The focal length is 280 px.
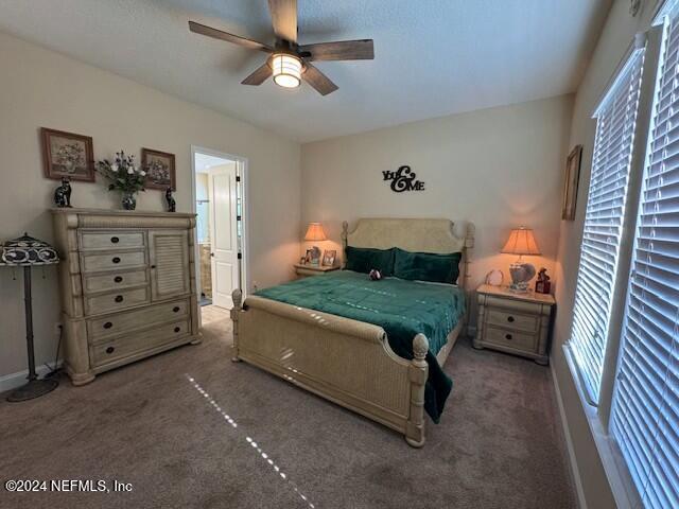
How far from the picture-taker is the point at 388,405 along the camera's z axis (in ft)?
6.08

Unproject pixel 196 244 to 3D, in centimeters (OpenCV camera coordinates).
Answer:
(-177, -13, 353)

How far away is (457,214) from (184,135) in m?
3.37

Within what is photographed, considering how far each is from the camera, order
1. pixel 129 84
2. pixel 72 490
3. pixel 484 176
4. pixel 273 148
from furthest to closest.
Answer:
pixel 273 148
pixel 484 176
pixel 129 84
pixel 72 490

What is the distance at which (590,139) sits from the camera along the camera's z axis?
2.05m

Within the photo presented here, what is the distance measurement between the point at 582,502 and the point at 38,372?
3.82m

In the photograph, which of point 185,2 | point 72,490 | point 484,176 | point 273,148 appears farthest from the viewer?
point 273,148

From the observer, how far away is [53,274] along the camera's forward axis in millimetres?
2465

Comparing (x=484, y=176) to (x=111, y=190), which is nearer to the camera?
(x=111, y=190)

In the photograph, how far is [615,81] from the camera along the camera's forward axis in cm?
149

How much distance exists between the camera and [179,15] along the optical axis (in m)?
1.91

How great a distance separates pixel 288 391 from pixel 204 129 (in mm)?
3085

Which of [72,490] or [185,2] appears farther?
[185,2]

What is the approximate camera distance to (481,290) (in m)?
3.05

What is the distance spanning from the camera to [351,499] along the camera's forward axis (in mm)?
1433

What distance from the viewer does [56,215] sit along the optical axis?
7.70 feet

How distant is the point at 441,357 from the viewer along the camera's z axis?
2391 millimetres

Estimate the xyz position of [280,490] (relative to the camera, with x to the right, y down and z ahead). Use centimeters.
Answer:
(-31, 123, 148)

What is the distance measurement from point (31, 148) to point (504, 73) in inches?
158

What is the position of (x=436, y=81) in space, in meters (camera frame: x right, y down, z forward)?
(0.91, -1.63, 2.67)

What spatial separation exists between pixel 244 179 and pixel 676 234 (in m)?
4.01

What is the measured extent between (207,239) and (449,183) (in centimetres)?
425
